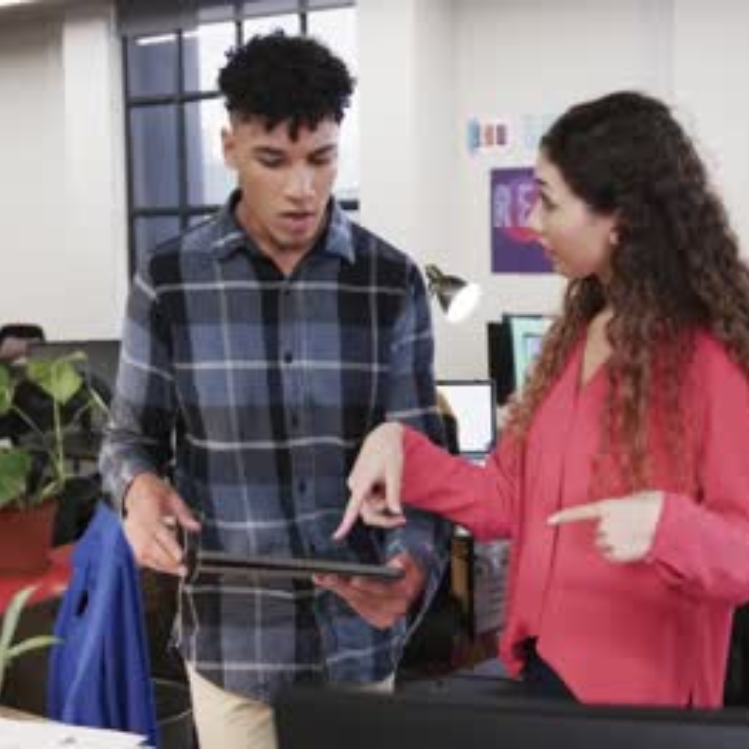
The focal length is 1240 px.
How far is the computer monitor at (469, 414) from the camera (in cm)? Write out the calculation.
Edge pixels: (469, 380), (469, 458)
Actual size ≈ 25.5 cm
Size in the image = 458 - 380 = 78 px
Distance from the camera = focal length · actual size / size in the image = 1240 · 25.5 / 78 = 405.4 cm
